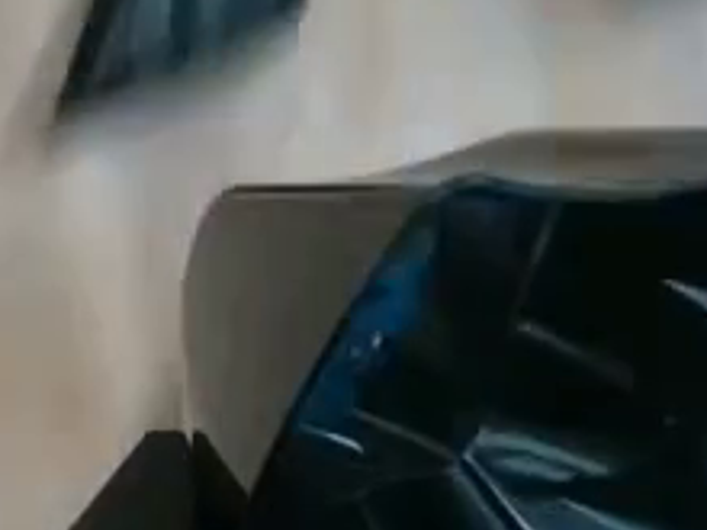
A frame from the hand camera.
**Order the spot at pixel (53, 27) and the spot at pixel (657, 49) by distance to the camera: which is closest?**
The spot at pixel (53, 27)

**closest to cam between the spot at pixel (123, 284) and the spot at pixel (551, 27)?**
The spot at pixel (123, 284)

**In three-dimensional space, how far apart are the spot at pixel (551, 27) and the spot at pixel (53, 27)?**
About 14.5 cm

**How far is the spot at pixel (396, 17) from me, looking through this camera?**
About 29.4 cm

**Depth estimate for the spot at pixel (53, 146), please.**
About 24.6 cm

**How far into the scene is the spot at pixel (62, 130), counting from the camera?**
About 24.7 cm

